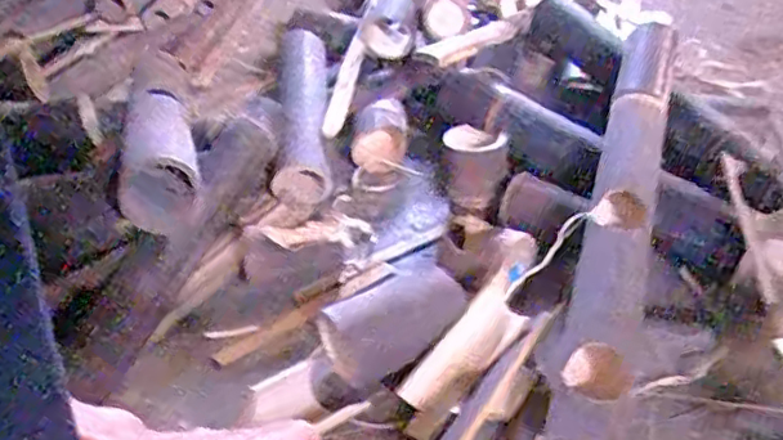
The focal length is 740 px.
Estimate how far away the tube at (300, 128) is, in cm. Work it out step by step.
Edge pixels: (310, 31), (298, 205)
True span ≈ 25.2 cm
Span in the image = √((310 - 298)² + (205 - 31)²) = 174 px
Depth = focal length × true span / span in the image = 740 × 25.2 / 174 = 107.2 cm
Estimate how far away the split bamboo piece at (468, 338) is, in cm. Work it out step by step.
Edge pixels: (510, 276), (401, 398)
True span ≈ 15.3 cm
Span in the image = √((510 - 401)² + (398 - 276)²) = 164 px
Depth = focal length × true span / span in the image = 740 × 15.3 / 164 = 69.0 cm
